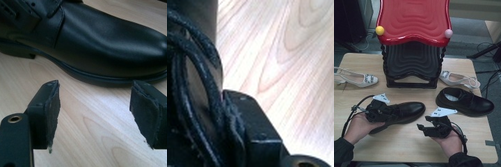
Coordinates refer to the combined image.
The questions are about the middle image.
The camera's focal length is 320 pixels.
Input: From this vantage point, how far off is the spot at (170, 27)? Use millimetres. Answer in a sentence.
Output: Looking through the camera, the spot at (170, 27) is about 93 millimetres away.
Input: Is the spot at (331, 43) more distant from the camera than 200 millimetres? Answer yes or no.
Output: Yes
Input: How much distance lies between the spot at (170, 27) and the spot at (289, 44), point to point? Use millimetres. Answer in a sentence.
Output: Going straight from the spot at (170, 27) to the spot at (289, 44) covers 167 millimetres.
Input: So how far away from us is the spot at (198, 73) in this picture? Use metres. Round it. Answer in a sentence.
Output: From the lens, the spot at (198, 73) is about 0.09 metres away.
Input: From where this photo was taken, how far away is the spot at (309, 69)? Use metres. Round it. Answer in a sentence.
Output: The spot at (309, 69) has a depth from the camera of 0.25 metres.
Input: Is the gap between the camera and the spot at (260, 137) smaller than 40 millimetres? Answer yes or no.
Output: No
